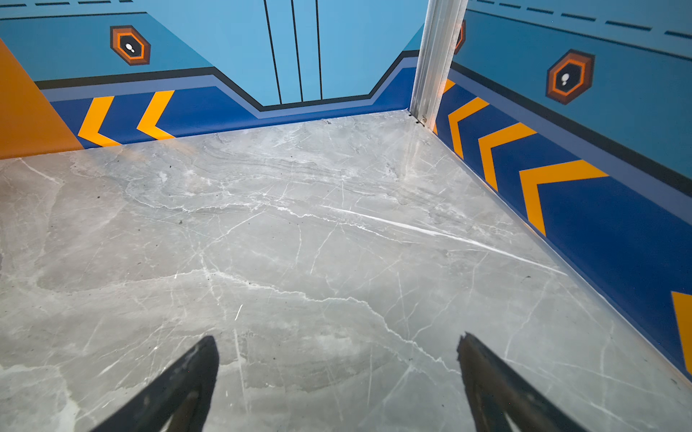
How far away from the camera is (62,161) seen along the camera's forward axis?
0.336 meters

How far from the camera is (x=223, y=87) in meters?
0.388

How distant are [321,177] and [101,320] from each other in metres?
0.233

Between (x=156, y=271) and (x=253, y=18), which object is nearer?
(x=156, y=271)

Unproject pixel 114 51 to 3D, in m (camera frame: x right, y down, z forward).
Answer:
(-0.303, -0.200, 0.328)

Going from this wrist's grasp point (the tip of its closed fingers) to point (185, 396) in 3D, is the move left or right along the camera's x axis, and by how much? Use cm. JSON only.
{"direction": "left", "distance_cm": 4.7}

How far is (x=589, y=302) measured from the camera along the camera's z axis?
0.192 m

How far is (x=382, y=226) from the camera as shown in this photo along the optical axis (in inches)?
9.79

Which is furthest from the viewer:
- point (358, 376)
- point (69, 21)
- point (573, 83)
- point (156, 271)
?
point (69, 21)

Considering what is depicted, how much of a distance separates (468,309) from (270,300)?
0.515ft

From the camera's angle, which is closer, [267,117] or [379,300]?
[379,300]

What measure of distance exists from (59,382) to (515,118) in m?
0.486

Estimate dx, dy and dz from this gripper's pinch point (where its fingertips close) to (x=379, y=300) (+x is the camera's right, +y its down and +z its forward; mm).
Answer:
(34, 19, 101)

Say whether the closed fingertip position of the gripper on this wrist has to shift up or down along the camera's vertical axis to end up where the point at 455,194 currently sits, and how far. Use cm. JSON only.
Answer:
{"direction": "up", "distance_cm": 6.6}

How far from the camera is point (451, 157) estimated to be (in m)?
0.335

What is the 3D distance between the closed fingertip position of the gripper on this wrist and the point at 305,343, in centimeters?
9.2

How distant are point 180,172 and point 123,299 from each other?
168 millimetres

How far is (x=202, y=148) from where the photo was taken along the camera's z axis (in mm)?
355

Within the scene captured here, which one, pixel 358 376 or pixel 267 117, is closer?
pixel 358 376

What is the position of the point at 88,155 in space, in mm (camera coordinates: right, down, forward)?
(-357, -72, 345)

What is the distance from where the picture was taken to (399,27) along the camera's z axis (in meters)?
0.396

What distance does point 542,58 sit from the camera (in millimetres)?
267

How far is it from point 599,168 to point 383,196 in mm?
208

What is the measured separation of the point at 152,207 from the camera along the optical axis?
0.891 feet

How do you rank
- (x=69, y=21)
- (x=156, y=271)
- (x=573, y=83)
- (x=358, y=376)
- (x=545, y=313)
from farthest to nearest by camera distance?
1. (x=69, y=21)
2. (x=573, y=83)
3. (x=156, y=271)
4. (x=545, y=313)
5. (x=358, y=376)

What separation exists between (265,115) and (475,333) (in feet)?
1.369

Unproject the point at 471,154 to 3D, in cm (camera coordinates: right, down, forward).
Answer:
(21.7, -8.3, 39.5)
